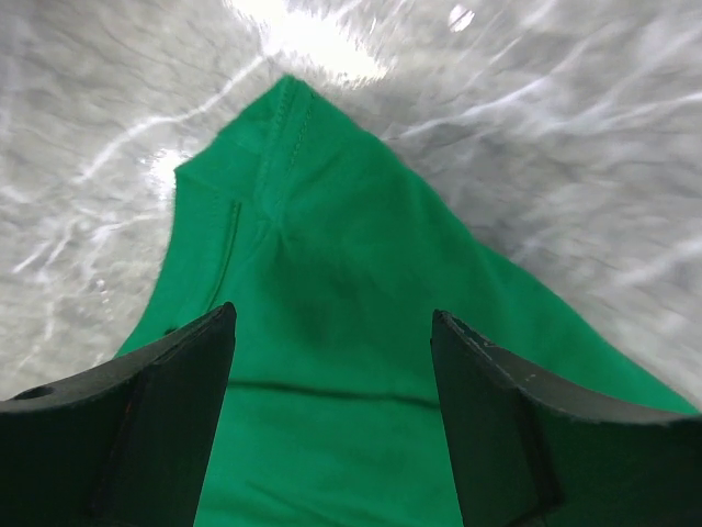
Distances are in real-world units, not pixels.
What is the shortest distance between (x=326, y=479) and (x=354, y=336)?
74 millimetres

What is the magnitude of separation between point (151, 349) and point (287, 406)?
10.2 cm

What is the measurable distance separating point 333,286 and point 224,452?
3.97 inches

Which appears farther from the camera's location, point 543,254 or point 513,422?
point 543,254

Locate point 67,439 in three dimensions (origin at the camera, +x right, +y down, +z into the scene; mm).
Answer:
(-41, 25, 62)

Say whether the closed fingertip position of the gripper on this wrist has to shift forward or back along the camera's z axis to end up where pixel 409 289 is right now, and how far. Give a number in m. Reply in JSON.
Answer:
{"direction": "forward", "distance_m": 0.021}

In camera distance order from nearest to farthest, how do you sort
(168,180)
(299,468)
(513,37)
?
1. (513,37)
2. (168,180)
3. (299,468)

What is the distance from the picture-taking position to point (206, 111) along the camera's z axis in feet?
0.529

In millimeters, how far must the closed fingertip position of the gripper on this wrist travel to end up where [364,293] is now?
28

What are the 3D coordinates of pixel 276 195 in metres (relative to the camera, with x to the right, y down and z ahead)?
(-0.027, -0.027, 0.162)

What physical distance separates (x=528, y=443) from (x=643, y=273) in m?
0.139

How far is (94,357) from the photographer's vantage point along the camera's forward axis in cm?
20.2

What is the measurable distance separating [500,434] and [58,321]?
0.200 m

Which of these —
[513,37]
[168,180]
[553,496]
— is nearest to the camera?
[553,496]

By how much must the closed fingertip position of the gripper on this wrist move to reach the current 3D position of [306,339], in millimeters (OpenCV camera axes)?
(-12, 13, 33)

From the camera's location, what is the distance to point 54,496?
0.207 feet

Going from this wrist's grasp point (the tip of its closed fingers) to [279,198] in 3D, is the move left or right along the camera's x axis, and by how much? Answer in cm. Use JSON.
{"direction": "left", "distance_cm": 2.1}

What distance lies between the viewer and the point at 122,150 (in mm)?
168

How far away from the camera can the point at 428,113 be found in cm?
15.7

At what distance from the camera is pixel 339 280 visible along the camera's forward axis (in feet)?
0.565

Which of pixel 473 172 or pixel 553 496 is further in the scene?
pixel 473 172

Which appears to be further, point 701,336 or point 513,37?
point 701,336

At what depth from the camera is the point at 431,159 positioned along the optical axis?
0.532ft

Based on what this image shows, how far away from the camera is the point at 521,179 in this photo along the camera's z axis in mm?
163

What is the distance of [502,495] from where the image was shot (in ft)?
0.265

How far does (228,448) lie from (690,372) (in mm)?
210

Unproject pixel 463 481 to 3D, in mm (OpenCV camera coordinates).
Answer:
(29, 54, 108)
